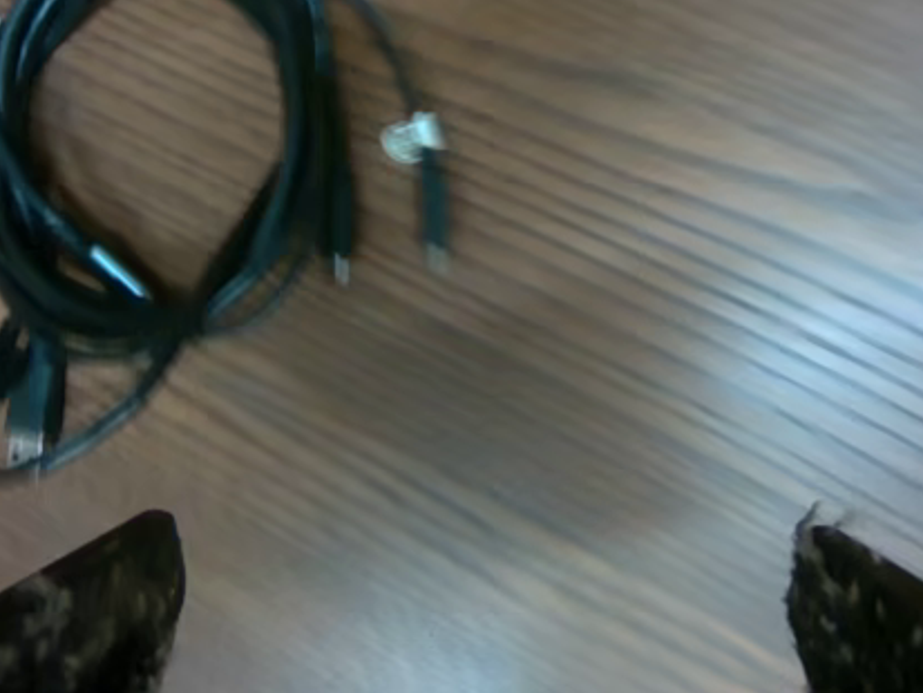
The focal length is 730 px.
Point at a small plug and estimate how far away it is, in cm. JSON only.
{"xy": [39, 396], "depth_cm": 22.6}
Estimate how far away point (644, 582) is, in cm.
20.8
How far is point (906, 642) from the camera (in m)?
0.070
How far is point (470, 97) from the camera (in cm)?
20.5
